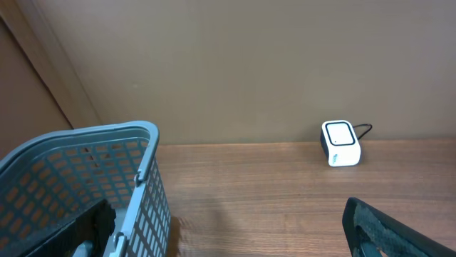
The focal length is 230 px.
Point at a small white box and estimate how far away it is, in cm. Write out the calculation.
Location: (340, 146)
Edge pixels: (331, 120), (348, 165)
Apparent size = sqrt((348 - 331)**2 + (165 - 120)**2) = 48 px
True size ~ 14.1 cm
Depth = focal length * true size / apparent size = 230 * 14.1 / 48 = 67.6 cm
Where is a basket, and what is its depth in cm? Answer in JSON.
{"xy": [80, 166], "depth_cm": 53.2}
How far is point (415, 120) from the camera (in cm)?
71.6
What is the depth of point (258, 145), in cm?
80.4
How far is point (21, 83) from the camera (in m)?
0.602
